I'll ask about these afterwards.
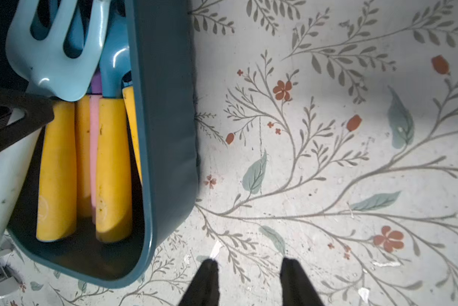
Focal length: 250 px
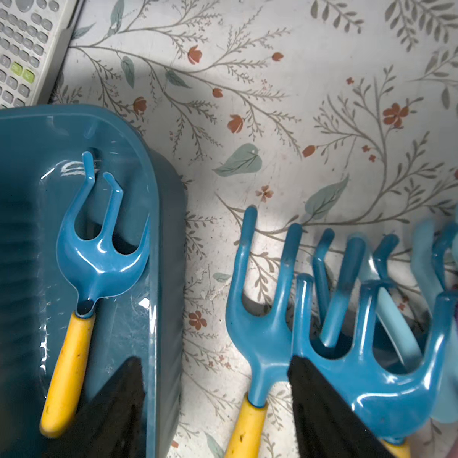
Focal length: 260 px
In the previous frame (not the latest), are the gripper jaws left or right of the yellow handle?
right
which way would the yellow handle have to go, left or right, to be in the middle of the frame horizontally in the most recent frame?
right
